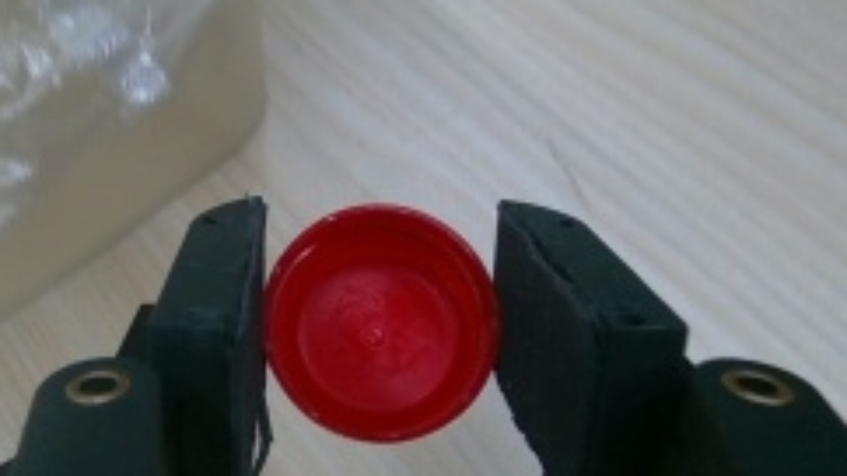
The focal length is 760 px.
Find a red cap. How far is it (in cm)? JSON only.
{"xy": [379, 323], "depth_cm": 9.4}
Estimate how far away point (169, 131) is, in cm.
18.6
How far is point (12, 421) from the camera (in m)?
0.181
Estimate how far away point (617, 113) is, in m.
0.216
